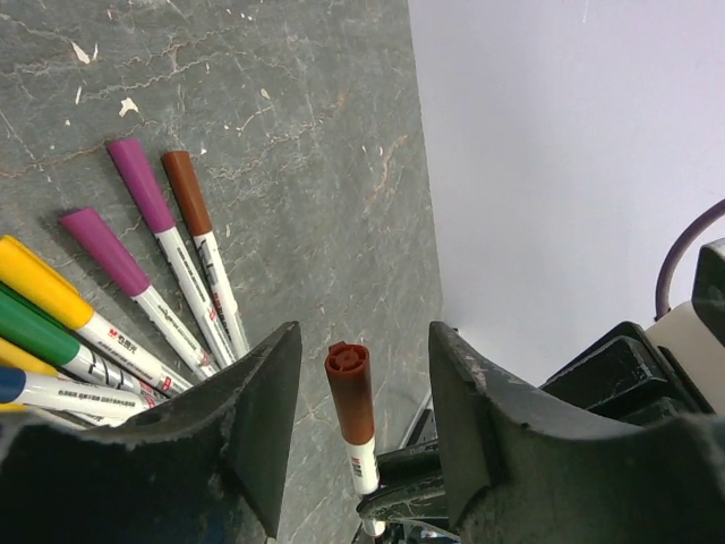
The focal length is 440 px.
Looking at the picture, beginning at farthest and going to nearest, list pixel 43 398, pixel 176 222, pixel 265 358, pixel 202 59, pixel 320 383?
1. pixel 320 383
2. pixel 202 59
3. pixel 176 222
4. pixel 43 398
5. pixel 265 358

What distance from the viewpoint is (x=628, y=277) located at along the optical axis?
64.0cm

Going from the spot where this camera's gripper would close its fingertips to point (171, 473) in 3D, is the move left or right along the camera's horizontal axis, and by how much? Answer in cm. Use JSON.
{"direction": "left", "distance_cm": 2.1}

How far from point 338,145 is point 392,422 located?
11.43 inches

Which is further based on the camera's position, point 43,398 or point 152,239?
point 152,239

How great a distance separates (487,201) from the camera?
674 mm

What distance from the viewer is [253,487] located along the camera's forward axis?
0.085m

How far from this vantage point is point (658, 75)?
1.800ft

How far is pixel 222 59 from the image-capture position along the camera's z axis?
0.828ft

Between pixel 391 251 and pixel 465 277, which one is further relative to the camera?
pixel 465 277

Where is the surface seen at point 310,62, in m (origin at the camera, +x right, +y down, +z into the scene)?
(-0.047, -0.164, 0.347)

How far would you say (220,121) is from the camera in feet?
0.817

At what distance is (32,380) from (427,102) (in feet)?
2.047

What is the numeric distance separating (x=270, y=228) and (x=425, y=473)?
0.593 feet

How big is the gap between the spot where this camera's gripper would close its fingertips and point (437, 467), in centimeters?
6.8

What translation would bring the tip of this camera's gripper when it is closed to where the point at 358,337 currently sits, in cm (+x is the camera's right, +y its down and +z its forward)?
(-0.8, 4.1, 25.7)

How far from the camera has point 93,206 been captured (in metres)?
0.178

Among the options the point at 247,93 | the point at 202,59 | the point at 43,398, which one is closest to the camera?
the point at 43,398

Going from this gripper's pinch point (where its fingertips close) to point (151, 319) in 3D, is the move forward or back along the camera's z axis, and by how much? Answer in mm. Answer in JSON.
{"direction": "forward", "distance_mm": 44}

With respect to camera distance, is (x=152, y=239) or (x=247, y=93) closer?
(x=152, y=239)

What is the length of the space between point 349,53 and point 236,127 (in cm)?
20.4

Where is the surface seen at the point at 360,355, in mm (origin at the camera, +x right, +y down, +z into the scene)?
(-3, 23, 121)

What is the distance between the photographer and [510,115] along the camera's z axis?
0.625m

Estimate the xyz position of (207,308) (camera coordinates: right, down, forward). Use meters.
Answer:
(-0.081, 0.019, 0.220)

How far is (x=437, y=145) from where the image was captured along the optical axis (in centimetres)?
67.2

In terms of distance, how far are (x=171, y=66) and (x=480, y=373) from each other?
213mm

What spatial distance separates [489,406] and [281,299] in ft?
0.764
